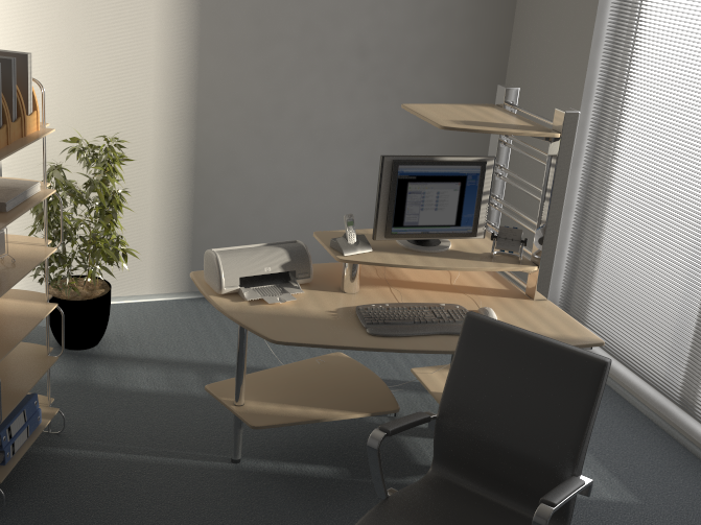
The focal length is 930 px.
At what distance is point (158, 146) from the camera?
5.11 metres

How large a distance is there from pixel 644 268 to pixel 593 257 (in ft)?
1.38

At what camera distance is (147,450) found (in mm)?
4011

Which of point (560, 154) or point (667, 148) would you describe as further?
point (667, 148)

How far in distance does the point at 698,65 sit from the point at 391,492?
2570mm

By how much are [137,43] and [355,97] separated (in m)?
1.32

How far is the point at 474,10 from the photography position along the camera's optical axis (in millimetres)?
5500

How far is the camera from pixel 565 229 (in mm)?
5337

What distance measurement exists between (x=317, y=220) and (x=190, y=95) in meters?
1.12

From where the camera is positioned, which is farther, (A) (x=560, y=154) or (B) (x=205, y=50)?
(B) (x=205, y=50)

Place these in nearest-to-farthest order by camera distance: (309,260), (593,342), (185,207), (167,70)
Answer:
(593,342) < (309,260) < (167,70) < (185,207)

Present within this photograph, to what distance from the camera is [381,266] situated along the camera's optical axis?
4260mm

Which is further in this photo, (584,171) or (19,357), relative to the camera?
(584,171)

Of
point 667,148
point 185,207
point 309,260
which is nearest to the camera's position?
point 309,260

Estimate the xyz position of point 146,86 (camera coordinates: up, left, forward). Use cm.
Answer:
(96, 111, 496)

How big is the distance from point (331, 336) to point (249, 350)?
1.50m

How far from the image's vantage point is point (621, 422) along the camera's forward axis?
15.2 ft

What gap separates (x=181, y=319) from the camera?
5219 millimetres

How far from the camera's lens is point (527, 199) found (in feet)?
18.4

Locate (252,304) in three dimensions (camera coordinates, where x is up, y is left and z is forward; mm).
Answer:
(-168, 398, 3748)

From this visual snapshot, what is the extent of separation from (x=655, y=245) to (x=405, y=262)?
1523mm

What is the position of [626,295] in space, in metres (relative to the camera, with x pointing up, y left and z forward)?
(-0.17, -1.44, 4.92)

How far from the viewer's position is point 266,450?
410 centimetres
